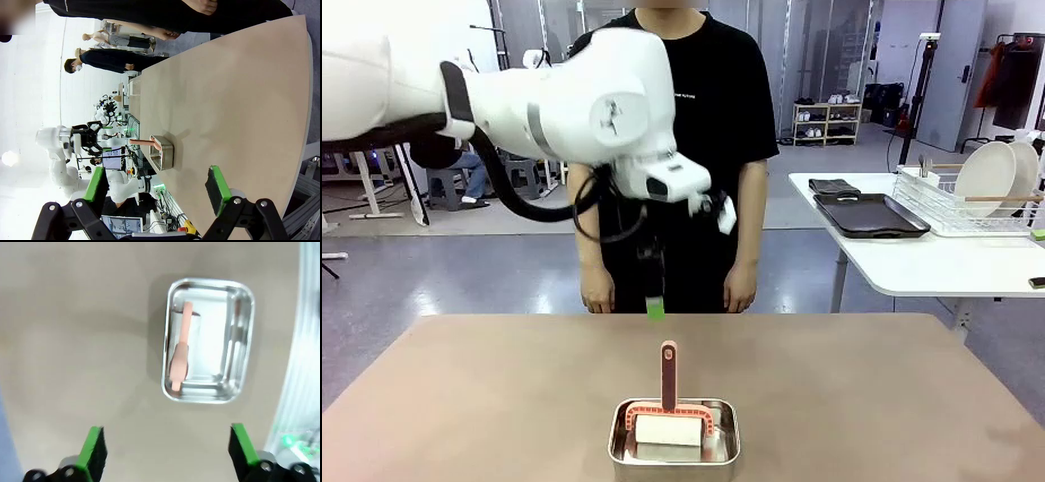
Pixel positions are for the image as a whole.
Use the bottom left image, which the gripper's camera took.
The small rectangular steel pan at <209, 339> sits 37.4 centimetres from the camera.
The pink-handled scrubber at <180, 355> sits 30.0 centimetres from the camera.
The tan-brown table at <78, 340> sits 37.3 centimetres from the camera.
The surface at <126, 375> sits 39.1 centimetres from the camera.
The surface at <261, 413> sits 41.7 centimetres from the camera.
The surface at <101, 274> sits 34.3 centimetres from the camera.
